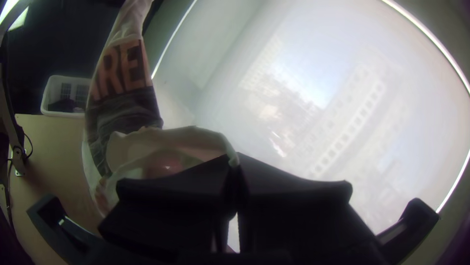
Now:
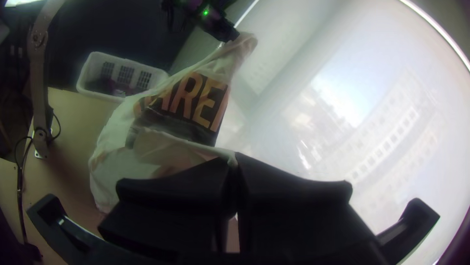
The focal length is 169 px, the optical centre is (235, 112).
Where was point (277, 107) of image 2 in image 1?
[217, 97]
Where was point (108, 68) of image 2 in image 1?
[66, 89]
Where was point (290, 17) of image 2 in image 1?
[222, 11]
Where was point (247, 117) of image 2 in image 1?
[194, 112]
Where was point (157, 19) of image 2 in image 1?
[106, 34]
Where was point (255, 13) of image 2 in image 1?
[192, 13]
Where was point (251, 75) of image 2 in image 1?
[192, 72]
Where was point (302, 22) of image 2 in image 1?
[233, 14]
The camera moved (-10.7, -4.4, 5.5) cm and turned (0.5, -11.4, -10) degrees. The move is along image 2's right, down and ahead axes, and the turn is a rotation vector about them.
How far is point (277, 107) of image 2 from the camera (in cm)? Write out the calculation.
In image 1: (217, 97)
Lens distortion: small
With the camera's turn undone = (217, 97) rotated by (-0.5, 11.4, 10) degrees = (253, 99)
Disparity in x = 253 - 277 = -24 px
Pixels from centre = 253 - 235 = 18 px
Depth = (focal length × move right - pixels from centre × move ahead) / disparity = (169 × (-10.7) - 18 × 5.5) / (-24) = (-1808.3 - 99) / (-24) = -1907.3 / (-24) = 79.5 cm
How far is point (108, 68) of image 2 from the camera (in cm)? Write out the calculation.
In image 1: (66, 89)
Lens distortion: too large to triangulate
Estimated depth ≈ 79.2 cm
